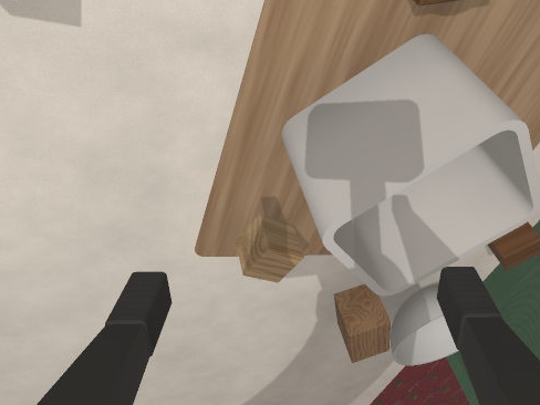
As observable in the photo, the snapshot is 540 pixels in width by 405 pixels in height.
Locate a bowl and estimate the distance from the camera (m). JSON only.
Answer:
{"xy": [426, 338], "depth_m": 0.493}

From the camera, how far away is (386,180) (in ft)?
0.65

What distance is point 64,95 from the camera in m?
0.22

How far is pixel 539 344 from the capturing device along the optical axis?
27.68 inches

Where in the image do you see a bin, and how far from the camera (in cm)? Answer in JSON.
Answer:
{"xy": [402, 145], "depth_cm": 20.4}

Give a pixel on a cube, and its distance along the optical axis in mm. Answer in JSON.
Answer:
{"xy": [269, 249], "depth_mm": 293}

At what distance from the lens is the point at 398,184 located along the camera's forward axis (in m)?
0.20

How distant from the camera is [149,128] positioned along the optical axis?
9.63 inches

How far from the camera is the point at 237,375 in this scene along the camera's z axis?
0.49 m
